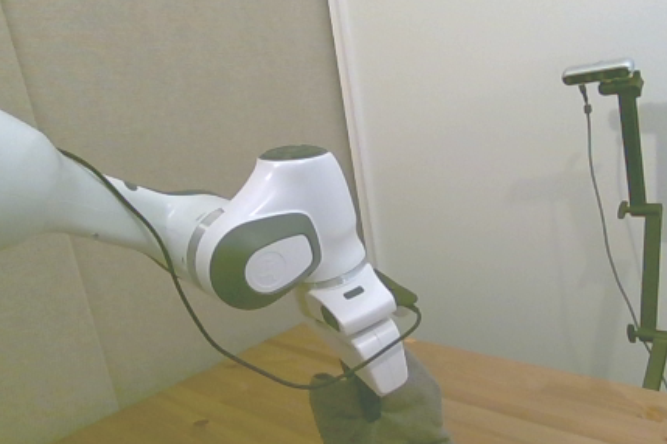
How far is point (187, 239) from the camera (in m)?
0.583
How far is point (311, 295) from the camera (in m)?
0.634
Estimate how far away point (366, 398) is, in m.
0.729
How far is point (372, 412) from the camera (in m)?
0.746
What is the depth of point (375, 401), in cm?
74.1
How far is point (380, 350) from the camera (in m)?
0.618
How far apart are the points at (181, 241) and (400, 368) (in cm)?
25.2
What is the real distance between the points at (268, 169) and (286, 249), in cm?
8.0
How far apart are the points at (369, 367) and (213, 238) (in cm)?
19.8
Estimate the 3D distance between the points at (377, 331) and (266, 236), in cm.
15.1
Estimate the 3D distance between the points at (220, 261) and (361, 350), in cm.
16.5
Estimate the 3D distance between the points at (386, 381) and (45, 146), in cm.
36.8
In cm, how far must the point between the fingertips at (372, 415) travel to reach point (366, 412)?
2.4
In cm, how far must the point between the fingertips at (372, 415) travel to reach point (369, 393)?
5.0
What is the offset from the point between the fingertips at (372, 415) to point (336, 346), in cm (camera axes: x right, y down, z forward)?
-3.8, -9.4, -5.6
